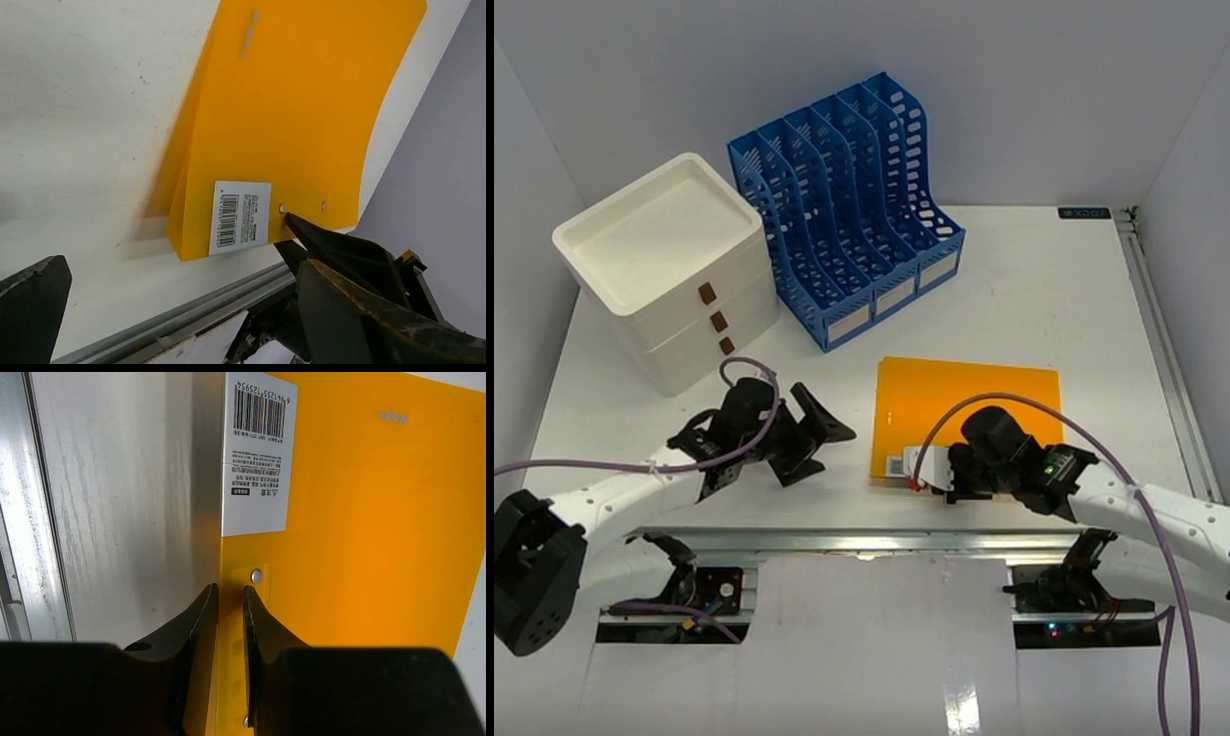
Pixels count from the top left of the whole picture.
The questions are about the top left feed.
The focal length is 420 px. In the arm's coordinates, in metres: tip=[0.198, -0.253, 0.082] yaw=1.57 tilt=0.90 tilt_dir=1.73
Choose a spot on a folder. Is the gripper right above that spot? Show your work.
Folder: pixel (301, 96)
Spot straight below the gripper: (67, 192)
Gap right in the image: about 0.187 m
Gap up in the image: about -0.026 m, after correcting for the viewing angle (in raw pixels, the point is above the landing spot)
Image right, in the arm's axes = (cos(yaw), sin(yaw)) = (cos(1.57), sin(1.57)) = (0.001, 1.000)
Image up, in the arm's axes = (-sin(yaw), cos(yaw)) = (-1.000, 0.001)
Move = gap right * image right + gap up * image up = 0.187 * (0.001, 1.000) + (-0.026) * (-1.000, 0.001) = (0.026, 0.187) m
New position = tip + move = (0.198, -0.253) + (0.026, 0.187) = (0.224, -0.066) m
Length of the move = sqrt(0.026^2 + 0.187^2) = 0.189 m
Lined up (within 0.02 m)? 0.189 >= 0.02, so no
